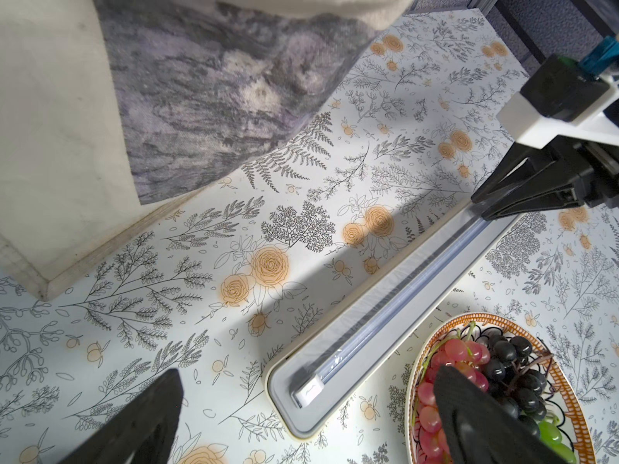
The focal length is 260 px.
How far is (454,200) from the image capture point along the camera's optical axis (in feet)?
1.220

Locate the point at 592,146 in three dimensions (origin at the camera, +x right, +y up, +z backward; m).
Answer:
(0.228, 0.065, -0.211)

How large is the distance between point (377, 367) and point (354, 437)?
83mm

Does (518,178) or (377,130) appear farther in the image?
(377,130)

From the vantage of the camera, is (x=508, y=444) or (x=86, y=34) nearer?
(x=508, y=444)

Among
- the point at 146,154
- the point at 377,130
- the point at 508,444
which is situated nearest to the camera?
the point at 508,444

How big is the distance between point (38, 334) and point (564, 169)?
0.451 metres

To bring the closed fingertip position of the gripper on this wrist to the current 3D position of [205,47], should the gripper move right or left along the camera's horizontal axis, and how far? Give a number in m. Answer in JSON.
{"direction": "left", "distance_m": 0.049}

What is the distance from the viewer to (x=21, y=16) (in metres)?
0.098

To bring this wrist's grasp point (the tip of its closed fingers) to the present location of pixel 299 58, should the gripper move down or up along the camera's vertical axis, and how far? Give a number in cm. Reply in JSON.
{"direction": "up", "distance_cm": 12.9}

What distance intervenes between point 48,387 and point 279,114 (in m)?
0.264

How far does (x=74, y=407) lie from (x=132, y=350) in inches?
1.99

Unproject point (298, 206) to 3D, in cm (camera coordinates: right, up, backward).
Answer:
(-1.3, 2.8, -30.8)

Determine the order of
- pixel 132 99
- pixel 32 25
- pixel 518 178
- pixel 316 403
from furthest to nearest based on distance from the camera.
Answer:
pixel 518 178 > pixel 316 403 > pixel 132 99 > pixel 32 25

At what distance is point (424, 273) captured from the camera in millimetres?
251

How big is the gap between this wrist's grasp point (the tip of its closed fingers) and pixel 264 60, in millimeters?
138

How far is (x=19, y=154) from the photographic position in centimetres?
13.6

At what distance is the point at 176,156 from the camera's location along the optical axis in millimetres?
167

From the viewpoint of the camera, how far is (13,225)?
0.166m

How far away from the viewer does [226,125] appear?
166mm

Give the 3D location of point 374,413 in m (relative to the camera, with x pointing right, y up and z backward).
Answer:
(0.062, -0.164, -0.253)

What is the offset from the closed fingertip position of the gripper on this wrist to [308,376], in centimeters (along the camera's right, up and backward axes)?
(0.0, -4.9, -9.7)

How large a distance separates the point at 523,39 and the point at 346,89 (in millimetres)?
501

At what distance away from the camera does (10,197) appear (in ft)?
0.498

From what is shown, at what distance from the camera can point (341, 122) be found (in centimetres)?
36.8

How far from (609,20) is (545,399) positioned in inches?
24.60

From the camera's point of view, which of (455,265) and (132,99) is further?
(455,265)
